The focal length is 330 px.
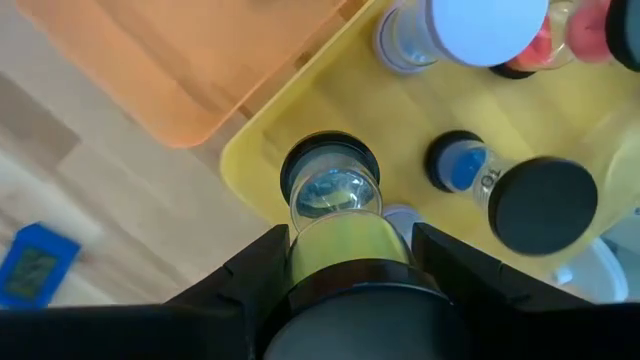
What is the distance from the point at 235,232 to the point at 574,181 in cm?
20.7

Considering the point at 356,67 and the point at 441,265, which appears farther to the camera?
the point at 356,67

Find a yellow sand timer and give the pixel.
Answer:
(335,216)

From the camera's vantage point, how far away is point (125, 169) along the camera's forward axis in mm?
224

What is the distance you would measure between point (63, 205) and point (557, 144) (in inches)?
14.22

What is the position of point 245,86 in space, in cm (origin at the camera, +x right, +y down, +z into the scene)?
(-5.3, -6.2, 21.4)

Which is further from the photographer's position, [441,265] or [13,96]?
[13,96]

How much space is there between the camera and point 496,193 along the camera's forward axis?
140 millimetres

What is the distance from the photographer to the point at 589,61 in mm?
152

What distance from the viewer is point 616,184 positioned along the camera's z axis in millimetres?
201

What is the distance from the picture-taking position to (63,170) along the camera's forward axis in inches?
8.67

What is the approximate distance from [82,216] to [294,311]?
238mm

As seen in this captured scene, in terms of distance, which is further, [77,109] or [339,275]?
[77,109]

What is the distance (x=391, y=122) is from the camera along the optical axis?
0.746ft

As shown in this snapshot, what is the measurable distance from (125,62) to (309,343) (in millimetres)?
218

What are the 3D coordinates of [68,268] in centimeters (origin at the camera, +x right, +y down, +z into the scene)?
(-18.6, 6.4, 23.2)

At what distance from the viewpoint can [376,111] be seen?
0.736 feet

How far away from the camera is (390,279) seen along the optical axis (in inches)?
2.48

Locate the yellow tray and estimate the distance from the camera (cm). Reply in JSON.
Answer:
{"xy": [262, 171], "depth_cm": 23.1}
